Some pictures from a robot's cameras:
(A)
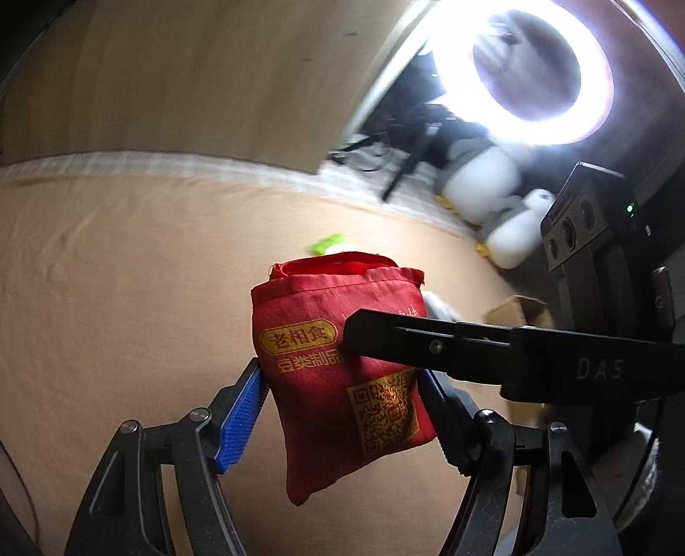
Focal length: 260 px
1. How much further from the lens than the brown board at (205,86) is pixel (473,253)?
around 0.277 m
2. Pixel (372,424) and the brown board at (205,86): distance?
around 0.336 m
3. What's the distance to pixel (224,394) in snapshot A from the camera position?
around 0.086 m
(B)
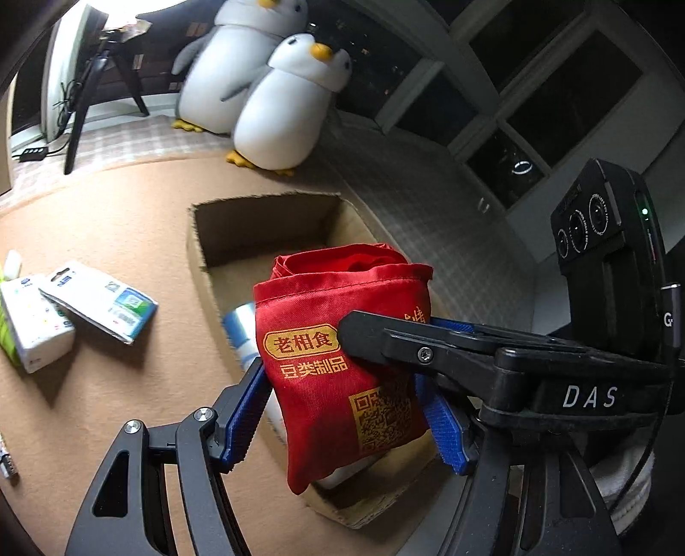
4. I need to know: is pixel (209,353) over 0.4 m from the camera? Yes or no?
no
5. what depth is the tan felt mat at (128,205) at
around 0.202 m
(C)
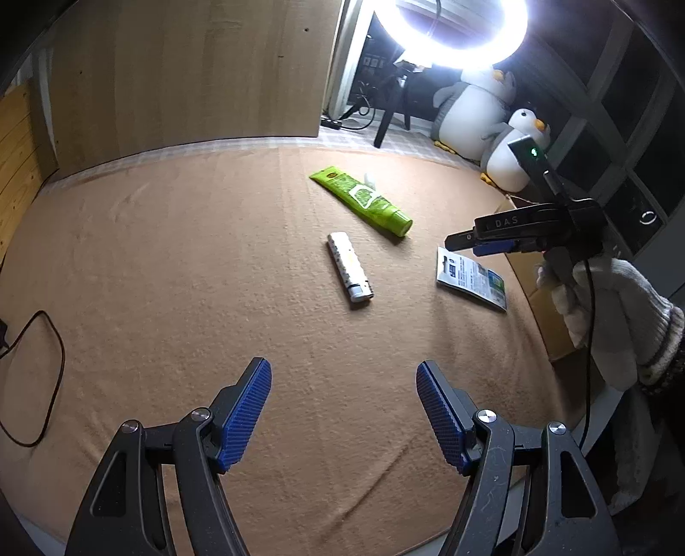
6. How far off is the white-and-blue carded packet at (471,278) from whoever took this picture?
around 0.291 m
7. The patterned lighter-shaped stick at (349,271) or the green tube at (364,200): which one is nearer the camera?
the patterned lighter-shaped stick
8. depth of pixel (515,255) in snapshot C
around 0.328 m
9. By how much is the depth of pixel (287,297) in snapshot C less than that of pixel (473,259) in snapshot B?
0.328 m
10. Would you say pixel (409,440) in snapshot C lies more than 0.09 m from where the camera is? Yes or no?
yes
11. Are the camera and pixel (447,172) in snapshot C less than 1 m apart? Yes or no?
yes
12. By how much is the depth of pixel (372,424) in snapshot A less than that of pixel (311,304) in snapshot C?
0.140 m
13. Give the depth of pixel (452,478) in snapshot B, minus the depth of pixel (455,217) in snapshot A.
-0.290 m
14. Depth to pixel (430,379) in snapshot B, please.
around 0.092 m
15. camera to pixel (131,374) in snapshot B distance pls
around 0.142 m
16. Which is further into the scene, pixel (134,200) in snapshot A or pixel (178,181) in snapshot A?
pixel (178,181) in snapshot A
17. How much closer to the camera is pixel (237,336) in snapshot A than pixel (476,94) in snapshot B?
0.611 m
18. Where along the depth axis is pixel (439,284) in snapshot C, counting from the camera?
around 0.284 m
